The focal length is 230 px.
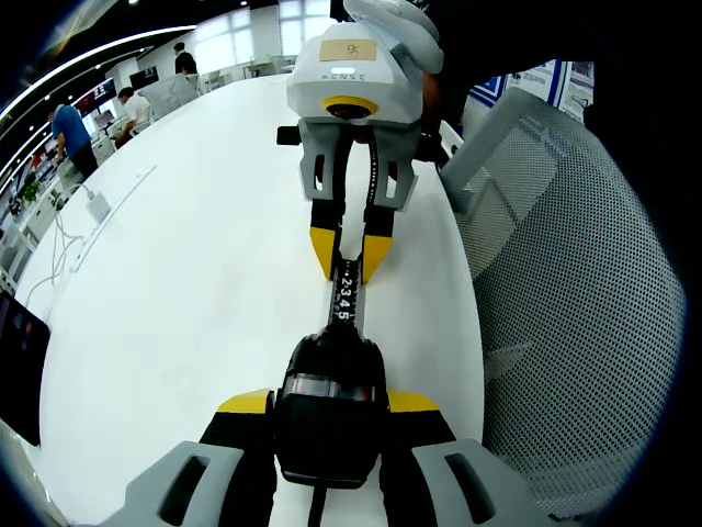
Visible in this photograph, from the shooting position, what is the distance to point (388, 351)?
17.4cm

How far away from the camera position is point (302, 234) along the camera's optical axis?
23.7 centimetres

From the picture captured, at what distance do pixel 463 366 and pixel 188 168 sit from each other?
1.654ft

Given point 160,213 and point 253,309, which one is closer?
point 253,309

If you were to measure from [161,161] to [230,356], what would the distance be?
1.646 feet

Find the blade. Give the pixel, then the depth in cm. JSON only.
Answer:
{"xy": [344, 296], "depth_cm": 19.0}

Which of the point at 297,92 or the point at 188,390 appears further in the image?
the point at 188,390

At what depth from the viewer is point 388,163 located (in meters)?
0.15

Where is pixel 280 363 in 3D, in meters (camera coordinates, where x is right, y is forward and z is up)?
(-0.045, 0.166, -0.065)

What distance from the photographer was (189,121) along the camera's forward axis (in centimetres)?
54.2

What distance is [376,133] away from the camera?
140 millimetres

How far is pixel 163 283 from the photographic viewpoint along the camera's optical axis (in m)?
0.20

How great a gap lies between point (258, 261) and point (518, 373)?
0.873 ft

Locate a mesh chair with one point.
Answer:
(570,296)

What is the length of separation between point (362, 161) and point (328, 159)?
189mm

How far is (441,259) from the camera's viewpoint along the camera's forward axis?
0.23 metres

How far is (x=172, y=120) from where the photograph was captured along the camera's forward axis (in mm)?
609

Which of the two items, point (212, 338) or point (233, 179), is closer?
point (212, 338)

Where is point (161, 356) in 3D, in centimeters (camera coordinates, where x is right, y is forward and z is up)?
(-16.2, 15.8, -7.1)
